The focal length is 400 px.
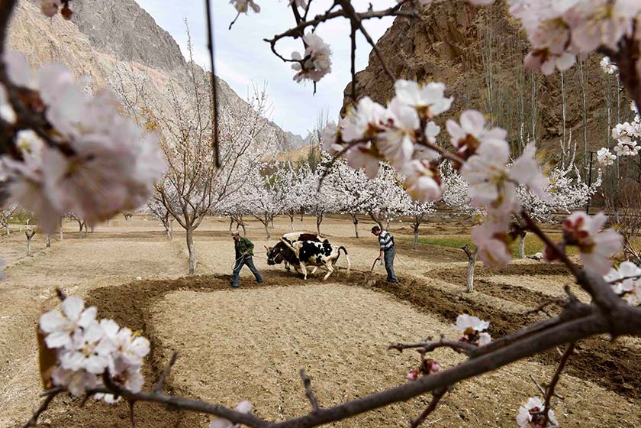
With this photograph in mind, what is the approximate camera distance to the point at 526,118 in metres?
34.9

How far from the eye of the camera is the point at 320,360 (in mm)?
4819

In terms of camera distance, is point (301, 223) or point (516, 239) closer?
point (516, 239)

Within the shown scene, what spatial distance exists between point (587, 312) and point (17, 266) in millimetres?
13972

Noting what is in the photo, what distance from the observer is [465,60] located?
4494 cm

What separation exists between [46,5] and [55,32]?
84982 mm

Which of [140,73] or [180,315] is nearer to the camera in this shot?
[180,315]

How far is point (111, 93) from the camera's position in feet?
1.25

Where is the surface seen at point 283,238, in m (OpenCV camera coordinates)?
(-0.94, 0.62, 10.01)

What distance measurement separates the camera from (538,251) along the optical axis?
44.9 ft

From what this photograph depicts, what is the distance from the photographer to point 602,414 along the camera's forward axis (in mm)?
3674

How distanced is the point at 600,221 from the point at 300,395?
3875mm

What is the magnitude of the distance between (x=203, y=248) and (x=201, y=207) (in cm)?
500

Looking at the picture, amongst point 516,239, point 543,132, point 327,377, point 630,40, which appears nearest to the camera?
point 630,40

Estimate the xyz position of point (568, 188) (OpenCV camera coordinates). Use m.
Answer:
(10.94, -1.13, 17.54)

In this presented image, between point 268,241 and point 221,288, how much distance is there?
31.7ft

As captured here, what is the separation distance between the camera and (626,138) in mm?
3168

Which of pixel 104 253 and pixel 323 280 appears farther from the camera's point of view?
pixel 104 253

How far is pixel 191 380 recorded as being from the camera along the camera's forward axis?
4.29 metres

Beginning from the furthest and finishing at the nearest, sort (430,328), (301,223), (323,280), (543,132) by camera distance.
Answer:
(543,132)
(301,223)
(323,280)
(430,328)

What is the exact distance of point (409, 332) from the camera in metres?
5.86

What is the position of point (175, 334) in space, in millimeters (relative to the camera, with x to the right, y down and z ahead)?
(-2096, 1731, 5724)

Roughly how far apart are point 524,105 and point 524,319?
34.5 metres
